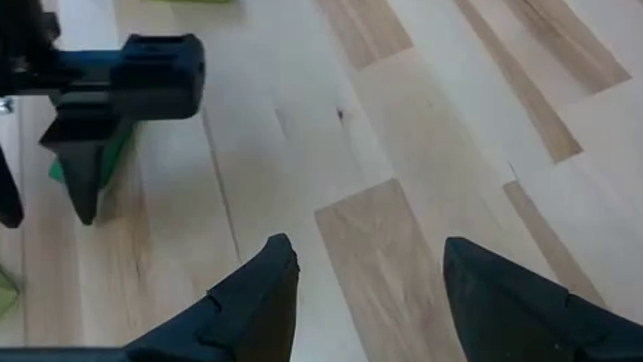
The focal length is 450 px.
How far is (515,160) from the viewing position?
0.217 m

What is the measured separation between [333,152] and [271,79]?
6.7cm

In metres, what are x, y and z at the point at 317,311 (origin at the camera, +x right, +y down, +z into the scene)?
(-0.002, 0.060, 0.207)

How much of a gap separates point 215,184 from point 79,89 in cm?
8.6

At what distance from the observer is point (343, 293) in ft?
0.682

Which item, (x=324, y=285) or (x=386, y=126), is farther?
(x=386, y=126)

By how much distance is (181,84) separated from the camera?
0.181m

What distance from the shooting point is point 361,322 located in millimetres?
201

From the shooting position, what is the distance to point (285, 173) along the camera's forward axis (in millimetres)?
242

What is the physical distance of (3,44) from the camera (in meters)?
0.177

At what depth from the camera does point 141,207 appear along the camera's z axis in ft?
0.831

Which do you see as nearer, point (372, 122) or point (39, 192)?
point (372, 122)

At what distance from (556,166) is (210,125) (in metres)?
0.189

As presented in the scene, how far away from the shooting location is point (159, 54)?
19.2cm

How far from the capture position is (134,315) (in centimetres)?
22.6

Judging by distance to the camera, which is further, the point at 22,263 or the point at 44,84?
the point at 22,263

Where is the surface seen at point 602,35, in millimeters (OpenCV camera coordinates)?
(151, -78, 236)

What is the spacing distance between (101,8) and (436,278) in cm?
30.9

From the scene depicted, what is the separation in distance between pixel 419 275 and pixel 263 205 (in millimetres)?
88

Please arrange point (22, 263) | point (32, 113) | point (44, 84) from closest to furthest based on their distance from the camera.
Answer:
point (44, 84) < point (22, 263) < point (32, 113)

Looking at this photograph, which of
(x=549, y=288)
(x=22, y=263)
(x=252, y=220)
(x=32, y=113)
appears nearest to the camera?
(x=549, y=288)

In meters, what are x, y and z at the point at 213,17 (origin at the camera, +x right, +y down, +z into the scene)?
(-0.074, -0.112, 0.307)

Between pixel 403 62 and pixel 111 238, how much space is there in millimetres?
192
